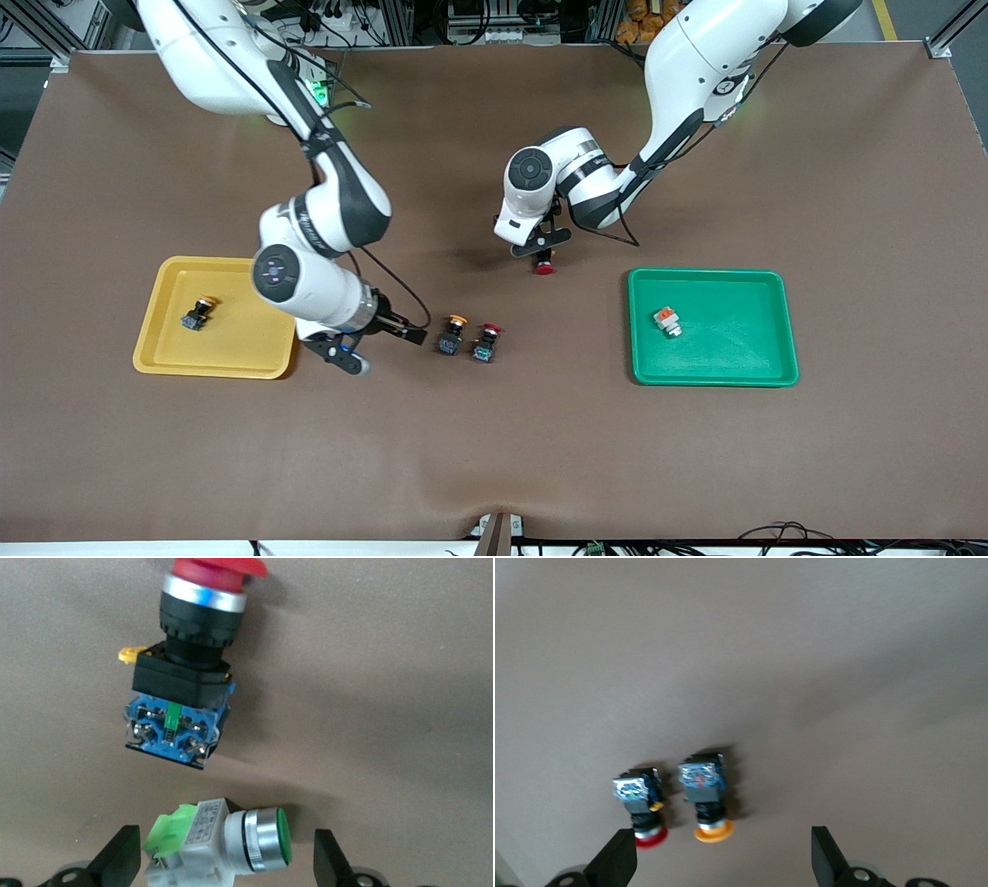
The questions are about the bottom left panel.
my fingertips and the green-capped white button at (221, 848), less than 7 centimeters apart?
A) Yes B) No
A)
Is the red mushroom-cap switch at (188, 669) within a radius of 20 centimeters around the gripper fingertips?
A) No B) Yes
B)
